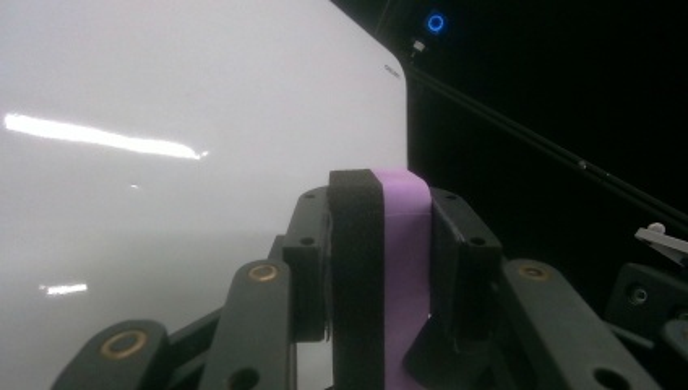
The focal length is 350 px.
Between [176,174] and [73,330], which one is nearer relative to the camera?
[73,330]

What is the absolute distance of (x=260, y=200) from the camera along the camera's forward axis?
20.7 centimetres

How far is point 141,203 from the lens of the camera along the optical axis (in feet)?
0.511

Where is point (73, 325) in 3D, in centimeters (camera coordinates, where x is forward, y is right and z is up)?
(13.3, -10.3, -5.0)

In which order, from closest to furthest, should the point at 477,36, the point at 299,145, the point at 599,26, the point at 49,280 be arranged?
the point at 49,280 → the point at 299,145 → the point at 599,26 → the point at 477,36

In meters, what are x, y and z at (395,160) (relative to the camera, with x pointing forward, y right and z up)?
(0.339, 0.051, 0.033)

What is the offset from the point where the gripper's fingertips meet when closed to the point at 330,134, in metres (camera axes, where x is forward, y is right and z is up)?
(0.152, -0.020, 0.052)

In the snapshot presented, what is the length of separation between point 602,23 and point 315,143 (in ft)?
2.261

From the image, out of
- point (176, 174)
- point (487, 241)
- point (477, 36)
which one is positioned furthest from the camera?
point (477, 36)

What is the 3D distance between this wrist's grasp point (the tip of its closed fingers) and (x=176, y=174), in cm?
10.8

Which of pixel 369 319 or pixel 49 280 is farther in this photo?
pixel 49 280

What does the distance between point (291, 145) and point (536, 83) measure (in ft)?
2.180

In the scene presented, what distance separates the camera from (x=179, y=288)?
0.165 metres

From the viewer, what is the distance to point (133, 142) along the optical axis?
0.155 m

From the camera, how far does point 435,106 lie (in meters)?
0.798

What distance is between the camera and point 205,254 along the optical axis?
177mm

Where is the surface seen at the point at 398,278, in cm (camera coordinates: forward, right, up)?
(9.5, 1.5, -2.3)

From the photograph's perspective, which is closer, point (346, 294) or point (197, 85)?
point (346, 294)

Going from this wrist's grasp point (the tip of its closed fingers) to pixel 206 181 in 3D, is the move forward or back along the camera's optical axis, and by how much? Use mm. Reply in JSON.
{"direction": "forward", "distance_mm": 69}

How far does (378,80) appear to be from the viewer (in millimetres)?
333

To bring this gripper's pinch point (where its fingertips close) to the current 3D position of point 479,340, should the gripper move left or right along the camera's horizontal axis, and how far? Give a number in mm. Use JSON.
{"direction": "right", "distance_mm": 20}

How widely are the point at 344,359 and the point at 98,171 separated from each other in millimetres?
125

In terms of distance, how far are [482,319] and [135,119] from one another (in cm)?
15.9

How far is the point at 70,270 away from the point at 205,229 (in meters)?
0.058

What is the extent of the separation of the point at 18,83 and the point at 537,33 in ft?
2.672

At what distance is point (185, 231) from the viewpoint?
0.170m

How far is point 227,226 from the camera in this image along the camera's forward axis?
7.43 inches
